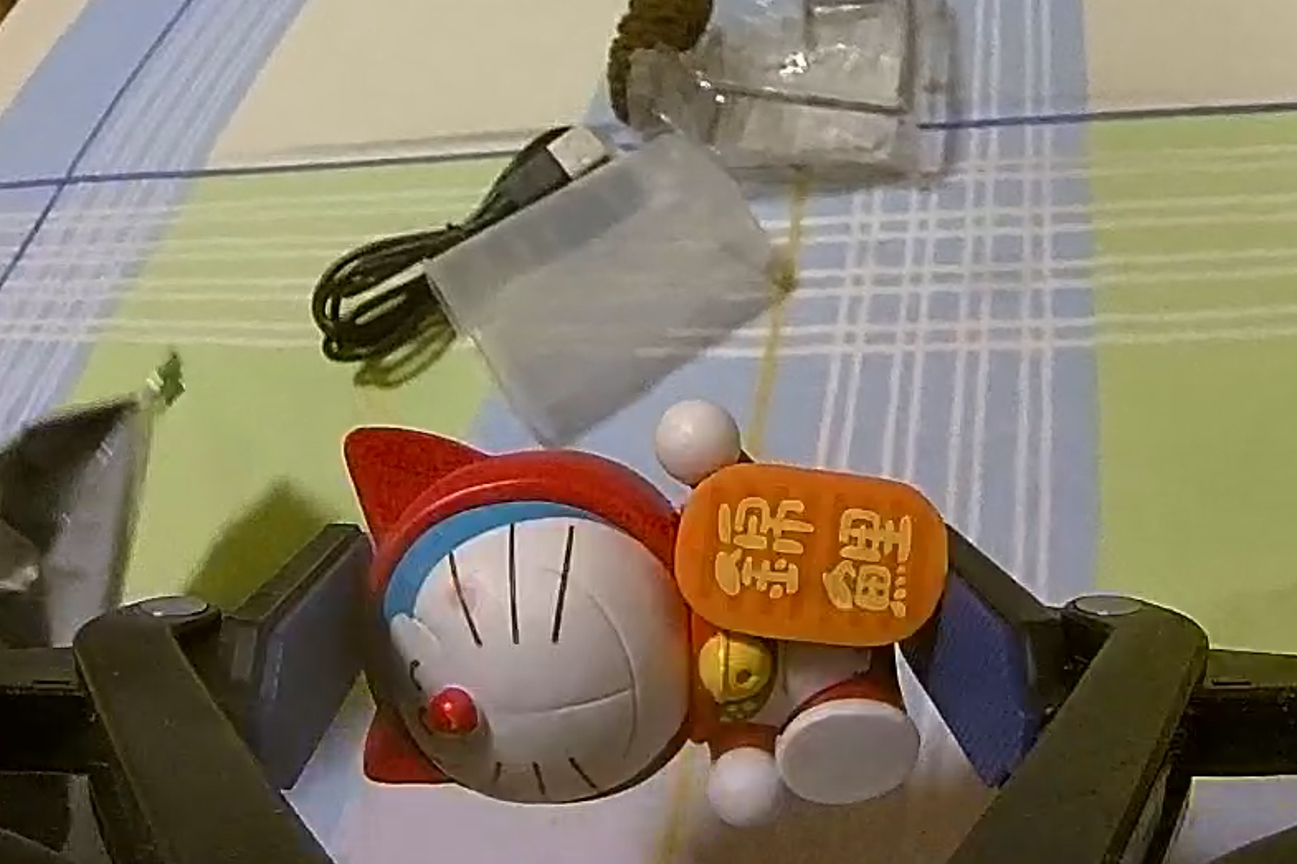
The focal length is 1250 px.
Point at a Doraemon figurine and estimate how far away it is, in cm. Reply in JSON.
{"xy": [572, 626], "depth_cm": 11.8}
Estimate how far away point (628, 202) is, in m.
0.295
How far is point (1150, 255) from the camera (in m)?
0.273
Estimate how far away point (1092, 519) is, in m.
0.234
